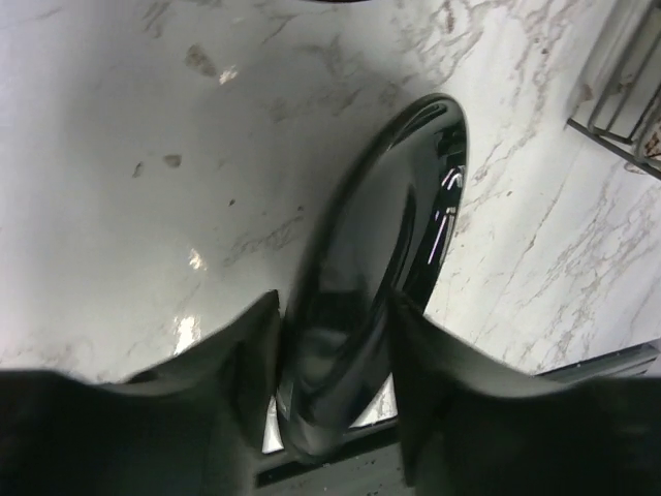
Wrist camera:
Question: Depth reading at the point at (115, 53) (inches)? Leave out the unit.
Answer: 4.6

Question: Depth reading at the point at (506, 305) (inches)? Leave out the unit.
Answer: 12.5

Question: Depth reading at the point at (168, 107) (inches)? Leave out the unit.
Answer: 5.1

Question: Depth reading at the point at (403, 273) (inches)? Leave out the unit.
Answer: 7.8

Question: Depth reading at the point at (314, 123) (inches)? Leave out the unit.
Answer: 6.2

